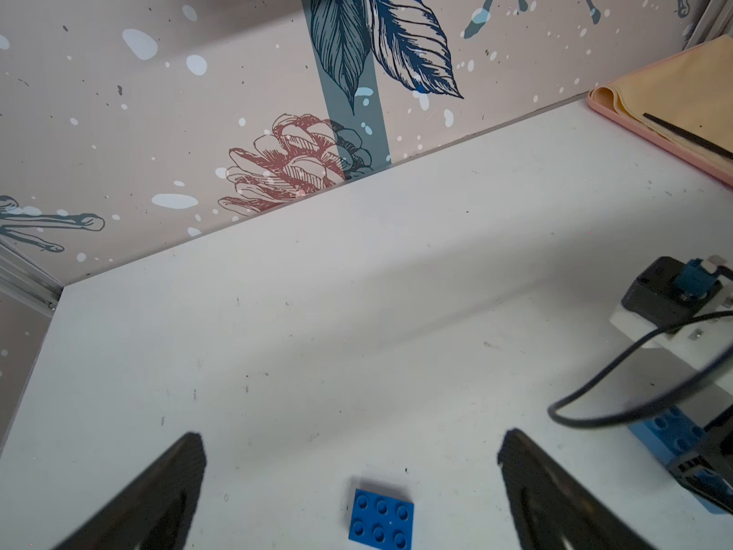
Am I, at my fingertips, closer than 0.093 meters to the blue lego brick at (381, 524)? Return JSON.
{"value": false}
